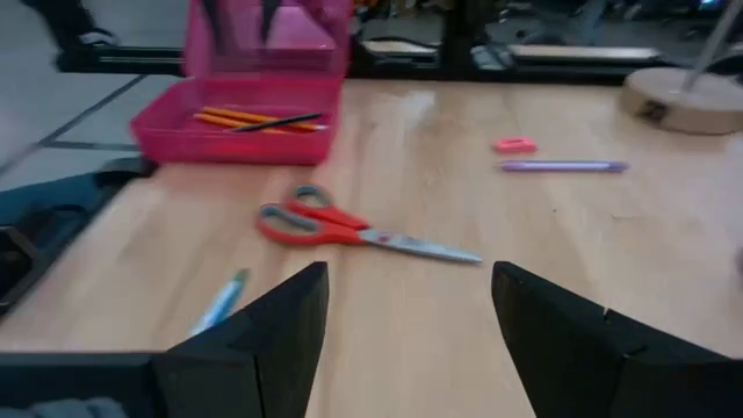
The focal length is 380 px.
With a tolerance of 5 centimetres, is the gripper pointed at the red-handled scissors seen at (300, 222)?
no
How much approach distance remains between the fingertips and the red-handled scissors seen at (300, 222)? (in centimetres)
20.2 centimetres
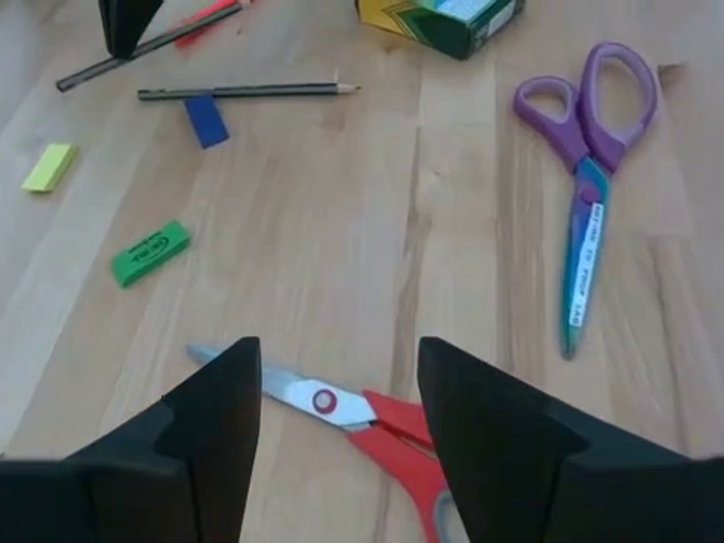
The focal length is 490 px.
With a tolerance of 4.3 centimetres, is the gripper pointed at the red-handled scissors seen at (382, 421)?
no
How much approach distance remains between the fingertips and the yellow eraser seen at (50, 166)? (in centimetres)
25.8 centimetres
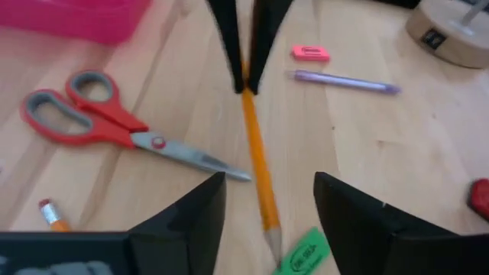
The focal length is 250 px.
How much approach distance remains between the fingertips and the orange pencil seen at (58, 224)? (in centimetres)
3.2 centimetres
